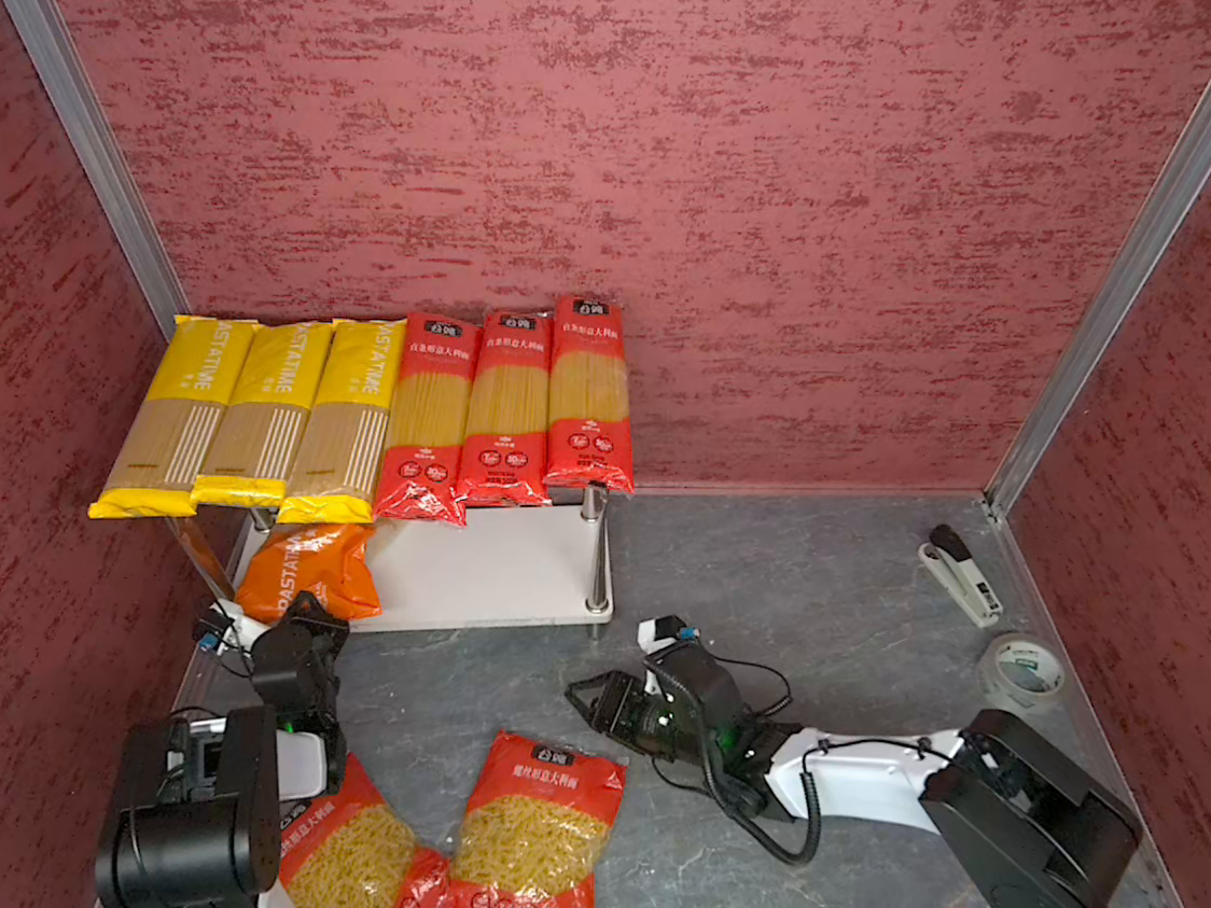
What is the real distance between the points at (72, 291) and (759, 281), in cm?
78.2
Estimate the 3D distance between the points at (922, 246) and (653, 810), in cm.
75.0
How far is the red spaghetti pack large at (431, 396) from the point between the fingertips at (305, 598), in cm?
31.5
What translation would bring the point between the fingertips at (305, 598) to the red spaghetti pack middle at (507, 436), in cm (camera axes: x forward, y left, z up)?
-18.6, -26.6, 16.5
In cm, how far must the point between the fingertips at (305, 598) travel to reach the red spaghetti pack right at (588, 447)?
42.1
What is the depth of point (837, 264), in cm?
96.0
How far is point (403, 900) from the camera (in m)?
0.797
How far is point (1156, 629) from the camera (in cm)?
93.9
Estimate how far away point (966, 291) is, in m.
0.995
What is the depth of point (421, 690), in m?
1.015
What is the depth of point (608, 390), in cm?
81.7
